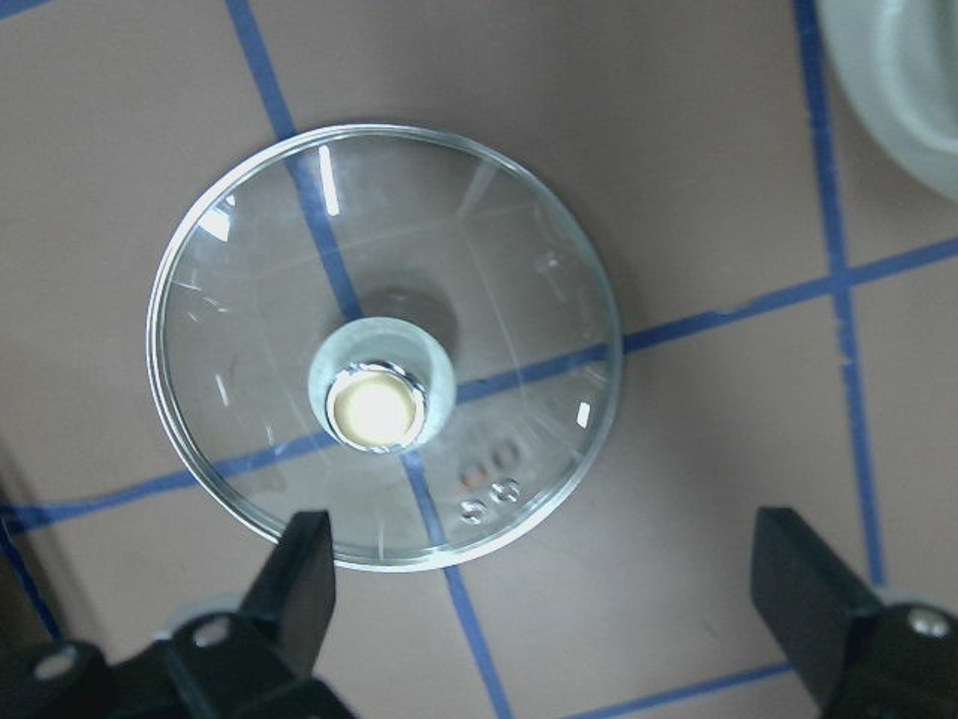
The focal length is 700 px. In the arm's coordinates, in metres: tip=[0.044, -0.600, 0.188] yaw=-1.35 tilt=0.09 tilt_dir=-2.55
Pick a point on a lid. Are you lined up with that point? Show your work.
Lid: at (382, 343)
Where the gripper would land: (509, 320)
Offset right in the image ~ -0.058 m
Offset up in the image ~ 0.002 m
Image right, in the arm's axes = (cos(yaw), sin(yaw)) = (cos(-1.35), sin(-1.35)) = (0.219, -0.976)
Image up, in the arm's axes = (-sin(yaw), cos(yaw)) = (0.976, 0.219)
Move = offset right * image right + offset up * image up = -0.058 * (0.219, -0.976) + 0.002 * (0.976, 0.219) = (-0.011, 0.057) m
New position = tip + move = (0.044, -0.600) + (-0.011, 0.057) = (0.033, -0.543) m
Length of the move = sqrt((-0.011)**2 + 0.057**2) = 0.058 m
Lined up (within 0.02 m)? 0.058 >= 0.02, so no
